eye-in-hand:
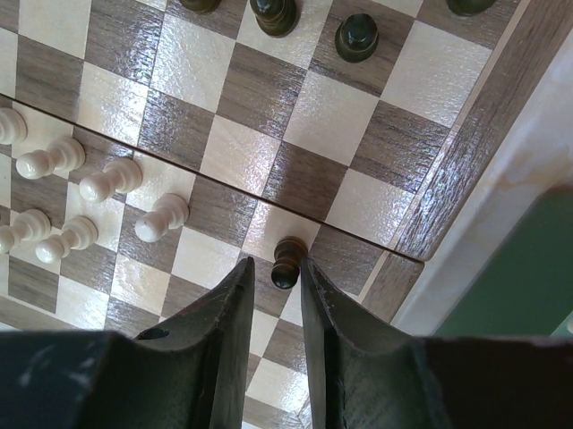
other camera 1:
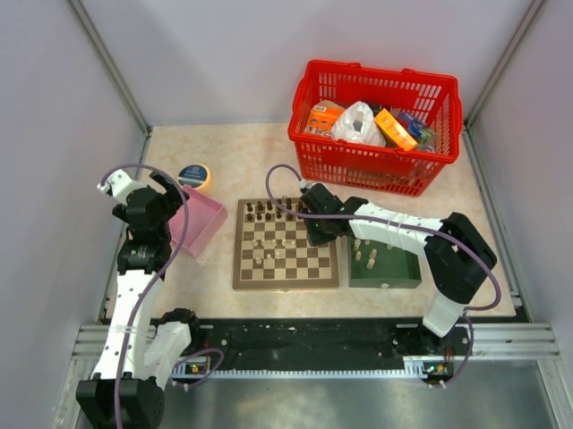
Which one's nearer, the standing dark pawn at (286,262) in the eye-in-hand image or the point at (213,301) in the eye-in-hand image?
the point at (213,301) in the eye-in-hand image
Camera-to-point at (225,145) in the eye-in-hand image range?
15.4 centimetres
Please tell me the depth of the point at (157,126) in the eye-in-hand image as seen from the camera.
15.5 centimetres
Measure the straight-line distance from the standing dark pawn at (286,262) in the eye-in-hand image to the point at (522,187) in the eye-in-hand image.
11.9 centimetres
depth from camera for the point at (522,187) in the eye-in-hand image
16.6 centimetres
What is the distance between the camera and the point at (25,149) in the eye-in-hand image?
16.9 centimetres
